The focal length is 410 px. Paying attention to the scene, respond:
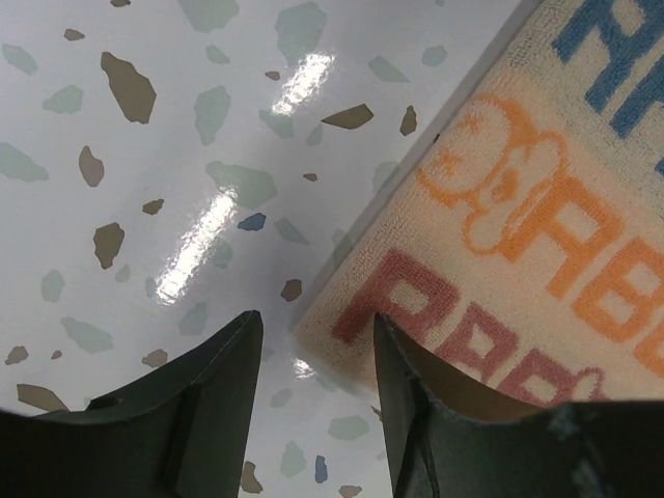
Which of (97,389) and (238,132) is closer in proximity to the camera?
(238,132)

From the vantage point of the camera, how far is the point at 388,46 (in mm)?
144

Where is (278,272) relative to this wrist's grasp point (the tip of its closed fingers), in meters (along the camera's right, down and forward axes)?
(-0.016, -0.016, 0.016)

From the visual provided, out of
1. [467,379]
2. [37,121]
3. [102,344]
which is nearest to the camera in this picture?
[467,379]

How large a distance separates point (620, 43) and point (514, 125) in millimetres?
48

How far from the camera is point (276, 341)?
17.3 cm

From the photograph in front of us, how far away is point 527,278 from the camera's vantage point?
0.17 metres

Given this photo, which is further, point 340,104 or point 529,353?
point 529,353

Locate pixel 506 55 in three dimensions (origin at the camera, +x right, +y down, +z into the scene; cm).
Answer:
(6.2, -7.2, 14.7)

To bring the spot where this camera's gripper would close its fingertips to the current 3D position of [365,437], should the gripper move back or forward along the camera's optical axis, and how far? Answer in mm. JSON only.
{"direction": "forward", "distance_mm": 41}

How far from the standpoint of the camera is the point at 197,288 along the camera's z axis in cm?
16.4

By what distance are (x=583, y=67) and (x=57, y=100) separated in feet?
0.63

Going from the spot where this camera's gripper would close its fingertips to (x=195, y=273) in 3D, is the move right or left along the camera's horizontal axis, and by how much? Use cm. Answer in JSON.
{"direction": "left", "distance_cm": 4.9}

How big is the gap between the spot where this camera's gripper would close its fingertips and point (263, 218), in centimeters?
4.4

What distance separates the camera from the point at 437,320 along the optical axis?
0.17 meters

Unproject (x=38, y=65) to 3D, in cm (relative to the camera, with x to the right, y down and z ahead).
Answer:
(-10.3, -6.4, 13.8)

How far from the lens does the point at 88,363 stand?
6.66 inches

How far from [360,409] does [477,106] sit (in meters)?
0.14

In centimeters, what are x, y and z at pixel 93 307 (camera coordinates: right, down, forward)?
(-9.9, 2.2, 16.3)

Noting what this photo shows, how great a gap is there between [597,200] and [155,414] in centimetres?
17.1

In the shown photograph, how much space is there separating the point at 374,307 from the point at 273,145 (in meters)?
0.08

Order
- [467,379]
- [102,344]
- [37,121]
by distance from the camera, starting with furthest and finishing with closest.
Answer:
[102,344]
[37,121]
[467,379]

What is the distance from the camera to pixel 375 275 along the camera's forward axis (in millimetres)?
166

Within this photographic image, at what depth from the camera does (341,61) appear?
14.4cm

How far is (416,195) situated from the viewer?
15.8 centimetres

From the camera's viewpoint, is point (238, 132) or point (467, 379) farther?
point (238, 132)

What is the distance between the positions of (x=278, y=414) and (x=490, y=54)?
17.2 centimetres
